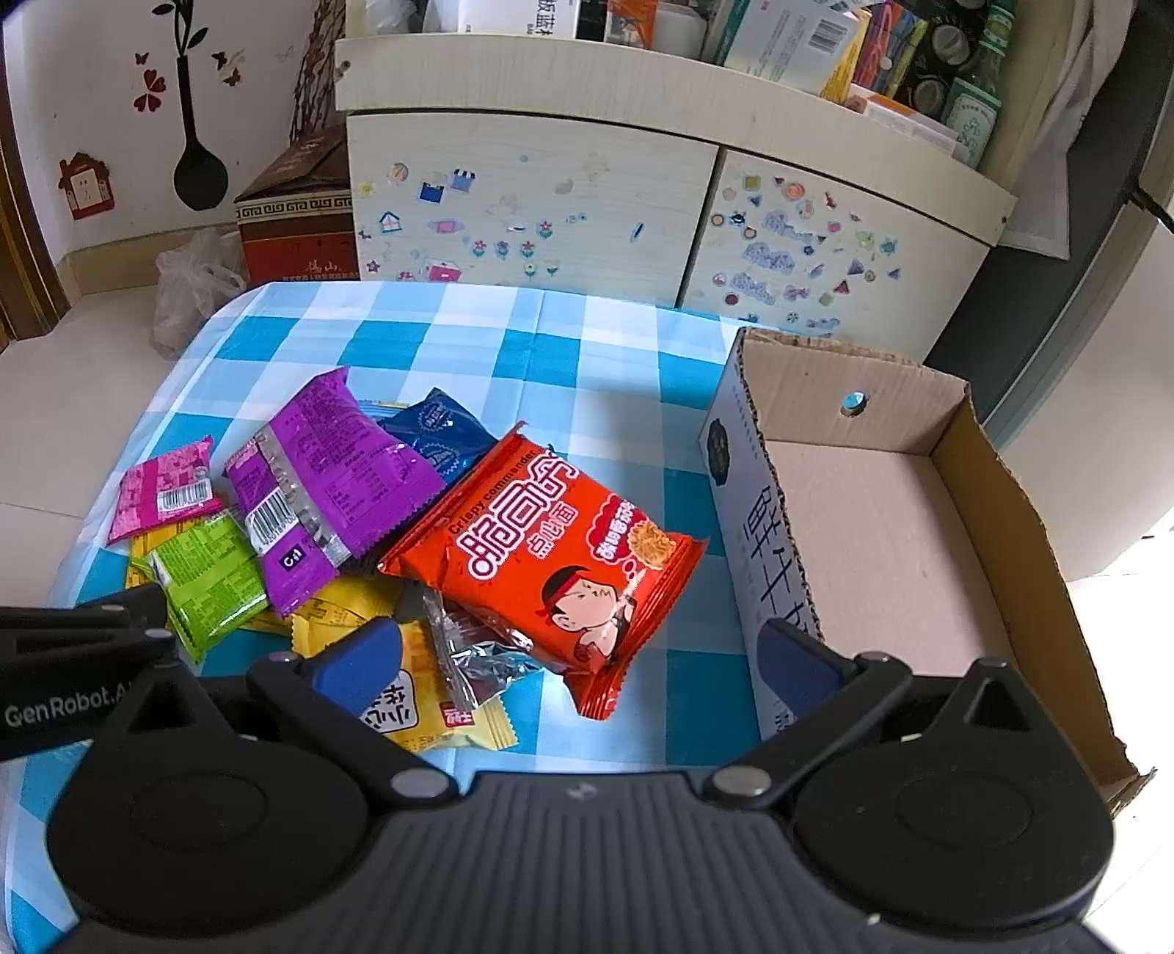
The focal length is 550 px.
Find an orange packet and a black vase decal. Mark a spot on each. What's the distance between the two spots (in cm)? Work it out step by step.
Orange packet: pixel (532, 544), depth ≈ 20.7 cm
Black vase decal: pixel (202, 177), depth ≈ 68.7 cm
Difference in the image plane ≈ 89.6 cm
Depth difference = 68.7 - 20.7 = 48.0 cm
Distance = √(difference in the image plane² + depth difference²) = √(89.6² + 48.0²) = 101.6 cm
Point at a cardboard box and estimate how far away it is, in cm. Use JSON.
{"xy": [882, 528], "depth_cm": 29.8}
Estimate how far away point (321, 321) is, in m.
0.367
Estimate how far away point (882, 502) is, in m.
0.312
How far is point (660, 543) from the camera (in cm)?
22.2
